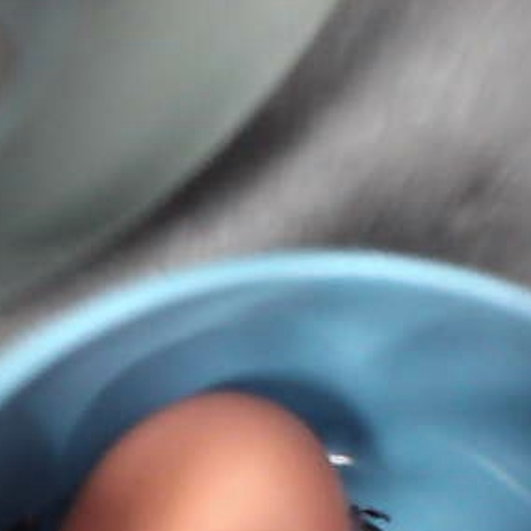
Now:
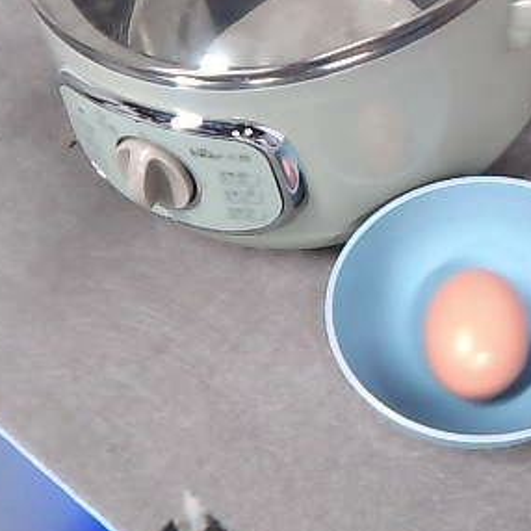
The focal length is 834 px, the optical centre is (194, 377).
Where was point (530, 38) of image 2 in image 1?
out of view
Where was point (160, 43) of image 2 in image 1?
out of view
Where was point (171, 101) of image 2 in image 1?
out of view
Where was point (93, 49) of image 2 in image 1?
out of view
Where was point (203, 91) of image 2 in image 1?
out of view
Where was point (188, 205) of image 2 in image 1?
out of view
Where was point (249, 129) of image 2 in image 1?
out of view
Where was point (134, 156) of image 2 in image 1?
out of view
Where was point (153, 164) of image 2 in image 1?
out of view
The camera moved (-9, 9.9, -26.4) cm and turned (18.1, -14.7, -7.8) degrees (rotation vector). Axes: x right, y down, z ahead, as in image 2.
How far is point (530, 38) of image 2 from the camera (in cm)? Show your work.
Match in image 1: out of view, so can't triangulate
Estimated depth ≈ 32.2 cm
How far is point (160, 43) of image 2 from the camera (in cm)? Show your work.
Match in image 1: out of view, so can't triangulate
Estimated depth ≈ 43.7 cm
